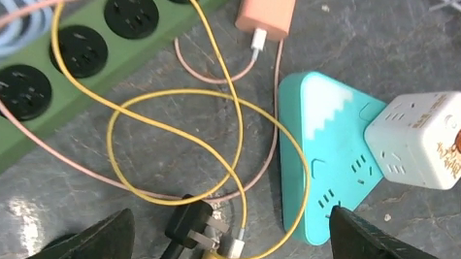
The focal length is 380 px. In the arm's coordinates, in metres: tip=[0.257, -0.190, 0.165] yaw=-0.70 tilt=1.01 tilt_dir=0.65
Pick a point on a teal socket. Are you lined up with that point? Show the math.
Teal socket: at (322, 156)
Where the gripper would land, going straight down: (176, 215)
Offset right in the picture ≈ 0.110 m
Offset up in the picture ≈ 0.043 m
Picture right, in the arm's axes = (cos(yaw), sin(yaw)) = (cos(-0.70), sin(-0.70)) = (0.765, -0.644)
Picture up, in the arm's axes = (-sin(yaw), cos(yaw)) = (0.644, 0.765)
Move = offset right * picture right + offset up * picture up = 0.110 * (0.765, -0.644) + 0.043 * (0.644, 0.765) = (0.112, -0.038) m
Target = tip + move = (0.257, -0.190) + (0.112, -0.038) = (0.369, -0.228) m
Length of the move = sqrt(0.112^2 + (-0.038)^2) = 0.118 m
Lined up (within 0.02 m)? 0.118 >= 0.02, so no
